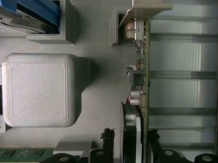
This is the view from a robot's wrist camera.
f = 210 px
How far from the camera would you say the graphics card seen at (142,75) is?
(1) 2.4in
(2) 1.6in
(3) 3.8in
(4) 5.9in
(4) 5.9in
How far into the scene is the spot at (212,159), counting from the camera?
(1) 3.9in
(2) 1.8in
(1) 3.9in
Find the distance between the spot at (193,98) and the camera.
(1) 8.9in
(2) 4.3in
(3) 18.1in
(1) 8.9in
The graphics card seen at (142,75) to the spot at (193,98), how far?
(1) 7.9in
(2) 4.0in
(2) 4.0in
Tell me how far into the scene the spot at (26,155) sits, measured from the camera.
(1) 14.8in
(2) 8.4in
(2) 8.4in
